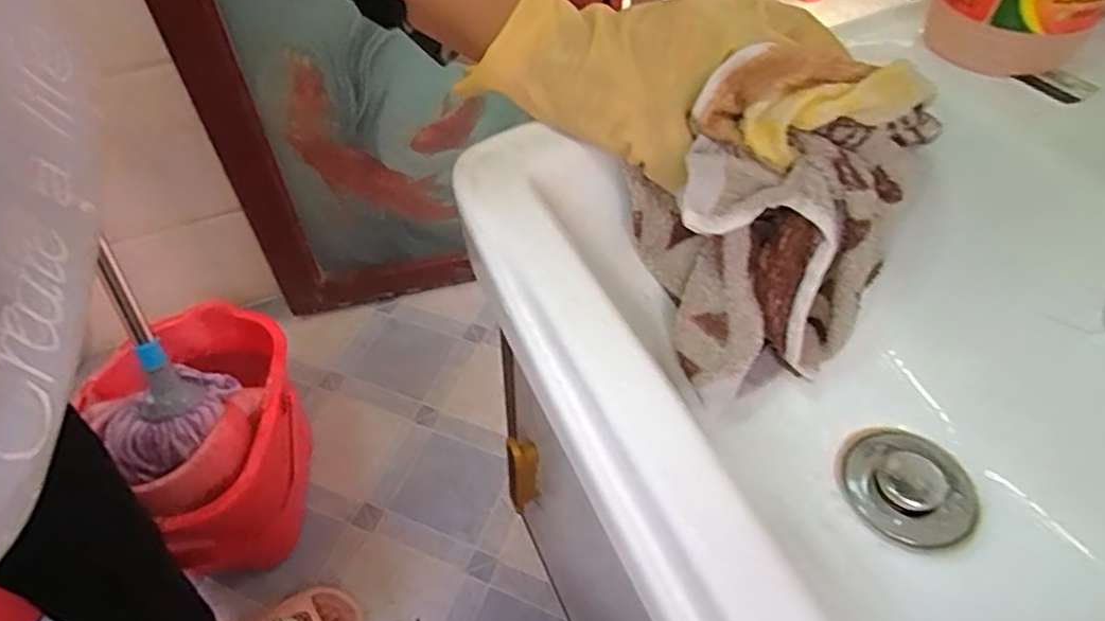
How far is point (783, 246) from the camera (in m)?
0.265
